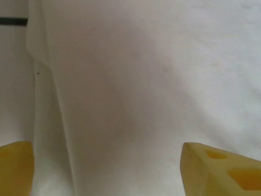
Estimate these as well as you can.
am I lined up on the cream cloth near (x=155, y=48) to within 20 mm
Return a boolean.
False
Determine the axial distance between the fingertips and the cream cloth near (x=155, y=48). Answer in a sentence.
The forward distance from the fingertips along the tool axis to the cream cloth near (x=155, y=48) is 80 mm.
